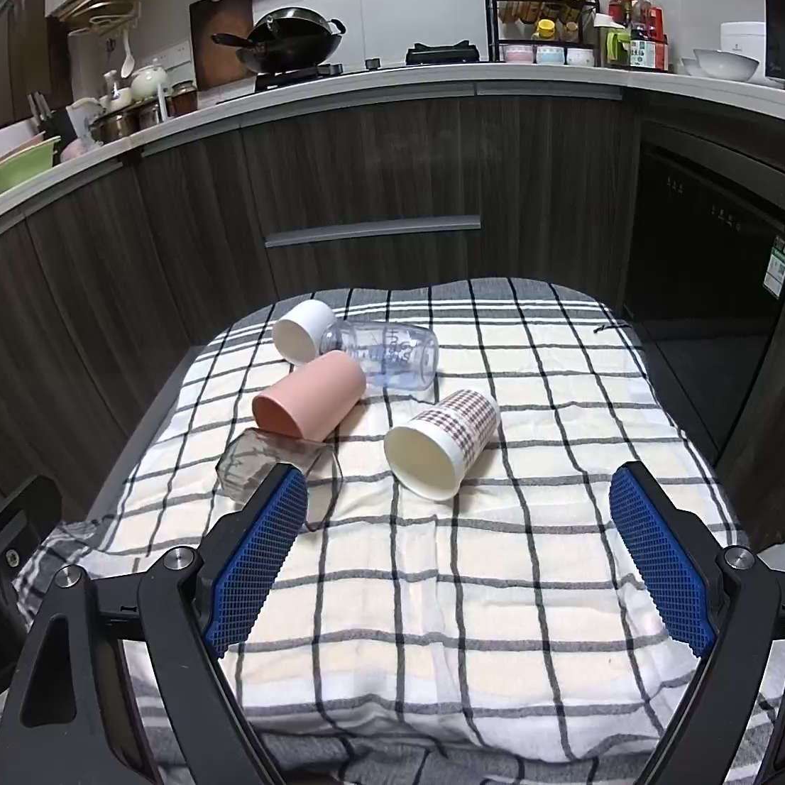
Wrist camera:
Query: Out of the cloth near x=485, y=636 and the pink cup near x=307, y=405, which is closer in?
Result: The cloth sits closer.
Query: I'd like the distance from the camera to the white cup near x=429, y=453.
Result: I'd say 0.331 m.
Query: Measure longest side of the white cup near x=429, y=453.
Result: Somewhere around 0.100 m.
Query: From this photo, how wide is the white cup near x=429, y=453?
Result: Approximately 0.060 m.
